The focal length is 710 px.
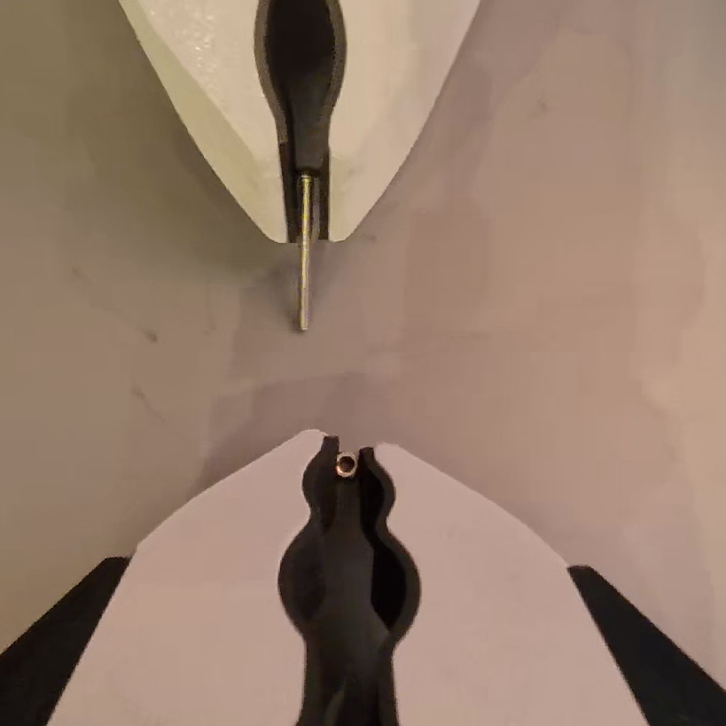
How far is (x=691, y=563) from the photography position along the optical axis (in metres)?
0.144

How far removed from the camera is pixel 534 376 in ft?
0.511

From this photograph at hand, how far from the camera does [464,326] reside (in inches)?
6.23

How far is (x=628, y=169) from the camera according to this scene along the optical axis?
0.173m

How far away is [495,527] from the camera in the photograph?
10.0 cm

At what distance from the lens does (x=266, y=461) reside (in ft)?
0.379

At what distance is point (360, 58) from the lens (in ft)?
0.410
